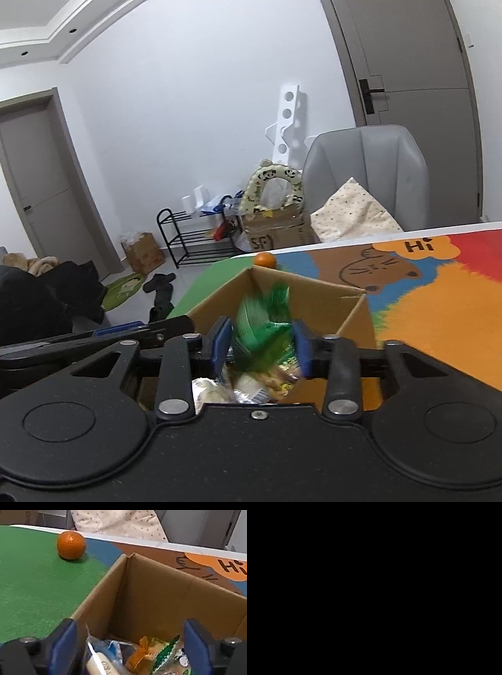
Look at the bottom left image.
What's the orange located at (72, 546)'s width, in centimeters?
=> Around 4.2 cm across.
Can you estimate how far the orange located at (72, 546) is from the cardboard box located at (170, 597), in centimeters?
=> I get 19.9 cm.
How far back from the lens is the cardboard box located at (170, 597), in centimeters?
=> 30.2 cm or so.
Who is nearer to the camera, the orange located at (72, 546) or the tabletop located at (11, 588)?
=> The tabletop.
